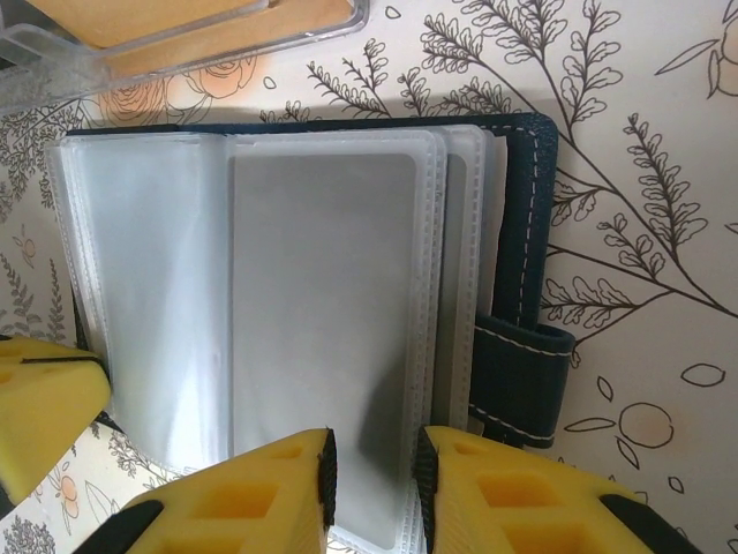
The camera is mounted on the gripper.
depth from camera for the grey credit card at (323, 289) 104 millimeters
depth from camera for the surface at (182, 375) 131 millimeters
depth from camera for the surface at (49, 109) 169 millimeters
